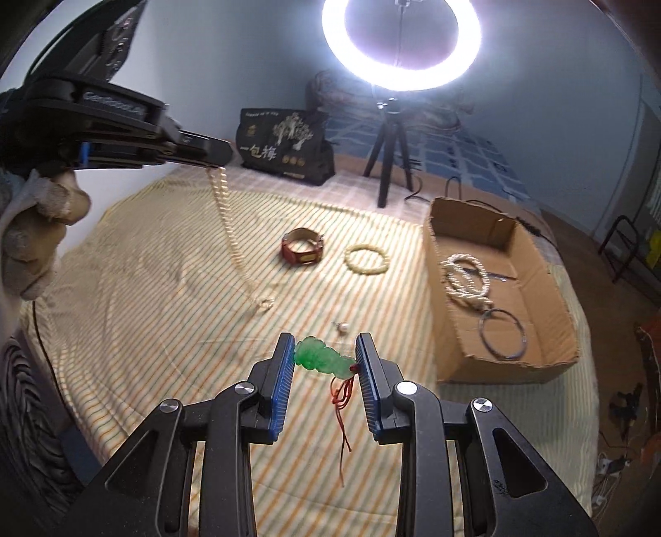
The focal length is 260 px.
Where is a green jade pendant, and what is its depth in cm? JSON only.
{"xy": [310, 353], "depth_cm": 11.7}
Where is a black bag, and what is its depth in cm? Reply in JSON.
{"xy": [276, 140], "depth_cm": 46.9}
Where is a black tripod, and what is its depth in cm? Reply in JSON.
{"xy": [391, 131], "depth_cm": 38.8}
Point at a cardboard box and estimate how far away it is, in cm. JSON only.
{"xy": [455, 226], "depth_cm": 36.0}
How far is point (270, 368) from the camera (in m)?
0.091
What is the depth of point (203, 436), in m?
0.062
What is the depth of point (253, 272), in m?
0.311
